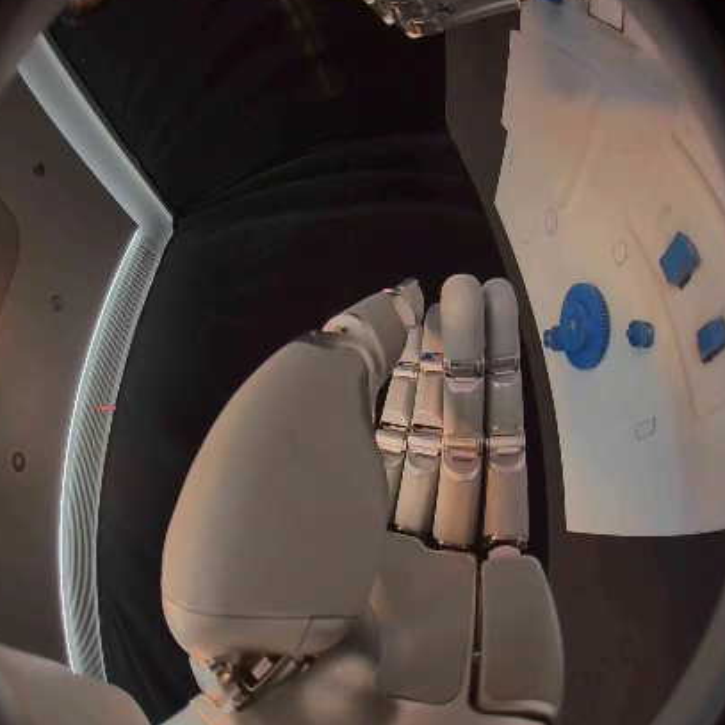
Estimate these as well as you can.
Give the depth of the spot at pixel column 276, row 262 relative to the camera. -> About 30.4 in
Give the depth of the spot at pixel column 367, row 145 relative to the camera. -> About 35.4 in
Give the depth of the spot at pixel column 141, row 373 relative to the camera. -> About 32.5 in
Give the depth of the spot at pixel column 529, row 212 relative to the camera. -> About 9.7 in
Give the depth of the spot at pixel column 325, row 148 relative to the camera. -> About 38.6 in
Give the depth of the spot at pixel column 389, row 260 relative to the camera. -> About 25.7 in
